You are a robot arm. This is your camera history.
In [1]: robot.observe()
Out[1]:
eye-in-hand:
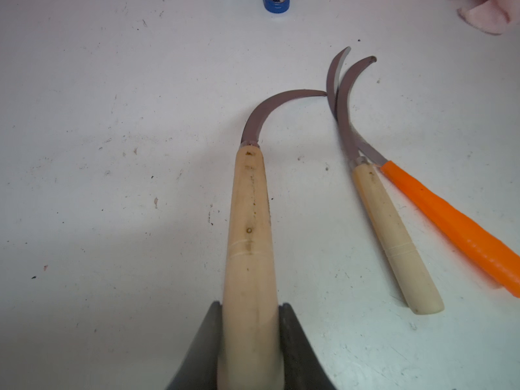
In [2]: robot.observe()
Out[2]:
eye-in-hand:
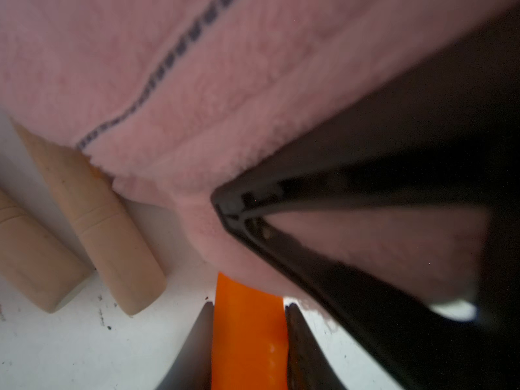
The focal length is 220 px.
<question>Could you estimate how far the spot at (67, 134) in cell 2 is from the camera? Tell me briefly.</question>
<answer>It's roughly 2.4 inches from the lens.</answer>
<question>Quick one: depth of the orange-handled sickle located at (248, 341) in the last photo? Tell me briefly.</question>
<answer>Somewhere near 2.8 inches.</answer>
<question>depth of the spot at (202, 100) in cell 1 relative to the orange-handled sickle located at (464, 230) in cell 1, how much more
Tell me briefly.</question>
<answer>2.0 inches more distance.</answer>
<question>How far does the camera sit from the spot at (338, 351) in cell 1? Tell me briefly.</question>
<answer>Roughly 7.2 inches.</answer>
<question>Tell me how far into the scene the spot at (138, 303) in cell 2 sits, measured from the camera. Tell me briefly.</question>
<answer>About 4.0 inches from the camera.</answer>
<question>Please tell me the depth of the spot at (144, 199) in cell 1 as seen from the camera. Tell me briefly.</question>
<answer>I'd say 8.4 inches.</answer>
